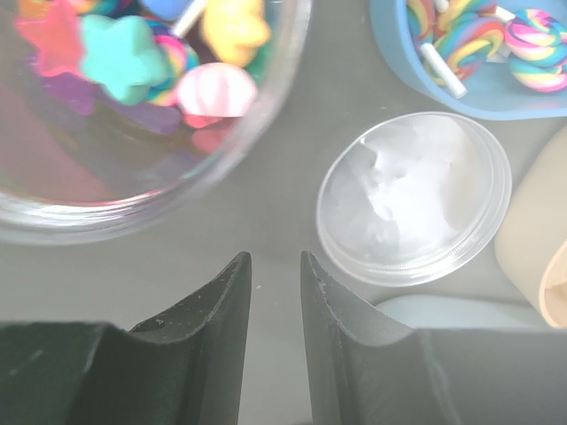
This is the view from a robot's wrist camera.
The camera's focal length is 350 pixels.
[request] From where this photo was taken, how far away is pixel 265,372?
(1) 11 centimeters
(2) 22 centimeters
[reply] 2
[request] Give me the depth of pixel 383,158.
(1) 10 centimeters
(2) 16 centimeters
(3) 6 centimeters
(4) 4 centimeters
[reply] 2
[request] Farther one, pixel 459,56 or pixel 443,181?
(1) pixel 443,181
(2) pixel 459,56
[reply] 1
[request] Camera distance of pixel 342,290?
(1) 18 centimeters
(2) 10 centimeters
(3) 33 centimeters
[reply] 2
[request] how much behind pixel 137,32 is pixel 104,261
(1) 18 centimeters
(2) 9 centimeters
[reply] 2
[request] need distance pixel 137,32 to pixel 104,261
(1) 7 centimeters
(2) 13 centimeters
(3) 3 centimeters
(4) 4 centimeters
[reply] 2
